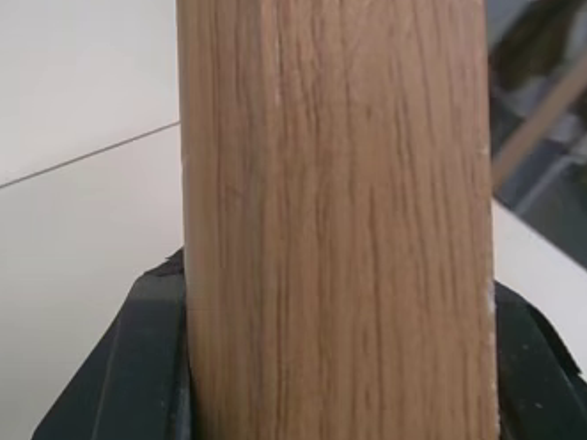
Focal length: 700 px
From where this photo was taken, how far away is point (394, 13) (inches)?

2.6 inches

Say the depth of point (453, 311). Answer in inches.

2.5 inches

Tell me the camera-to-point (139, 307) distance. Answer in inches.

3.0 inches

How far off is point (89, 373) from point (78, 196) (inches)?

11.6 inches

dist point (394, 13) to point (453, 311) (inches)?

1.1 inches

